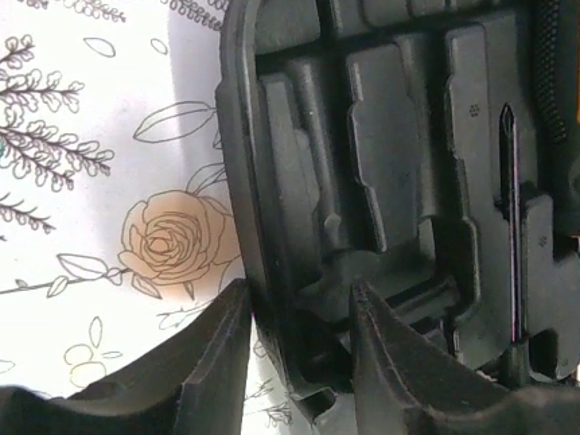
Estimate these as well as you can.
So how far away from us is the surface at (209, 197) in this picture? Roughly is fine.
14 centimeters
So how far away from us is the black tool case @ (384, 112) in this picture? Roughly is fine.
13 centimeters
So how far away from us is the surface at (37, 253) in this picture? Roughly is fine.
13 centimeters
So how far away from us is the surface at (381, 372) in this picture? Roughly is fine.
8 centimeters
